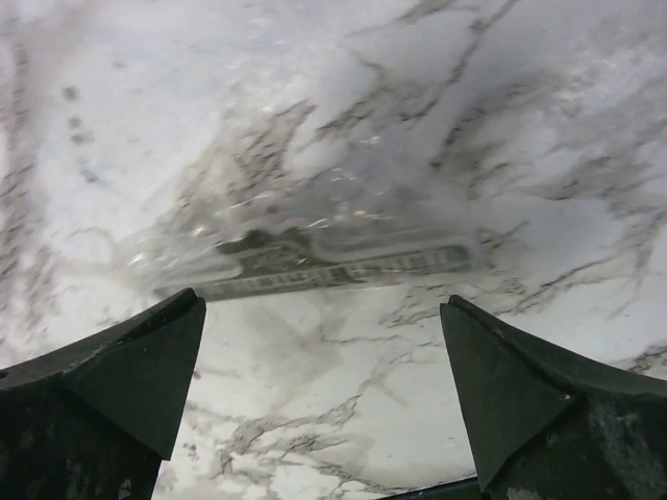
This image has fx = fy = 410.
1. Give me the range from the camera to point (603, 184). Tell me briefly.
That's 136 mm.
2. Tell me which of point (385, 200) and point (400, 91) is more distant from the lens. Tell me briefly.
Point (385, 200) is the more distant one.
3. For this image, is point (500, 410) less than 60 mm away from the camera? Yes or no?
No
